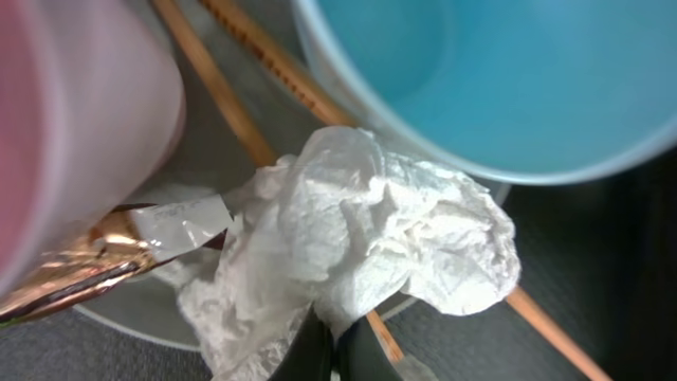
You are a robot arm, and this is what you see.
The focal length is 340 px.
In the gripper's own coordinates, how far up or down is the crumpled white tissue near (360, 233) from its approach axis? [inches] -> It's 0.9 in up in the gripper's frame.
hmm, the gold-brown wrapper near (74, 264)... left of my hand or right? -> It's left for the gold-brown wrapper near (74, 264).
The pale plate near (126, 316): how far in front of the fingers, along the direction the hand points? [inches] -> 1.2 in along the approach axis.
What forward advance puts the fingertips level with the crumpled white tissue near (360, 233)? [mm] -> 6 mm forward.
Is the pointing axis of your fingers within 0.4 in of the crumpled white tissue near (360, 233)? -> no
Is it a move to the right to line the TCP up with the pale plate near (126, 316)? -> no
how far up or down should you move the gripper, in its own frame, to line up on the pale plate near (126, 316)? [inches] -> The gripper should go 1.3 in down.
